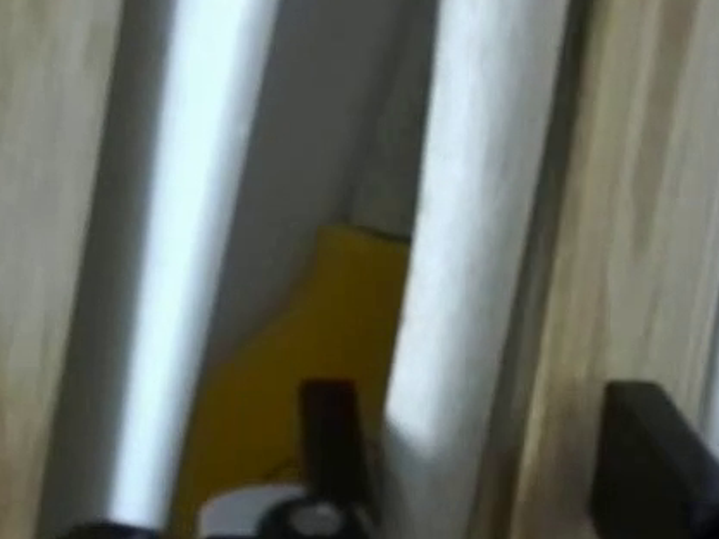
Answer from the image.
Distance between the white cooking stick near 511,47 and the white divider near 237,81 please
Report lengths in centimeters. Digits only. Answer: 3.6
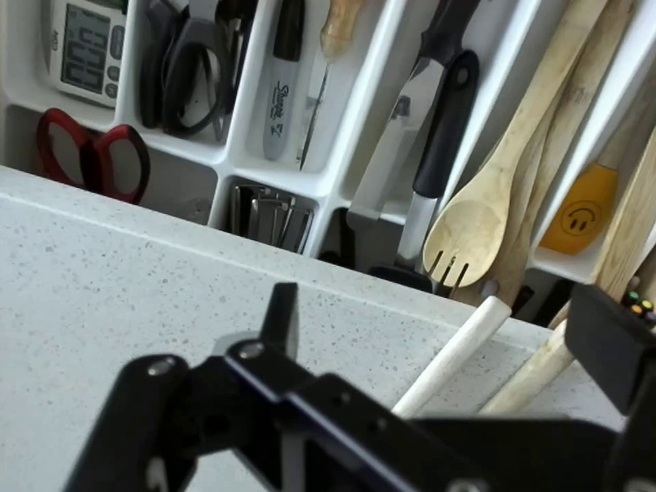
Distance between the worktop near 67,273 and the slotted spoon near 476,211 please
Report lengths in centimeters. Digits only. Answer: 31.8
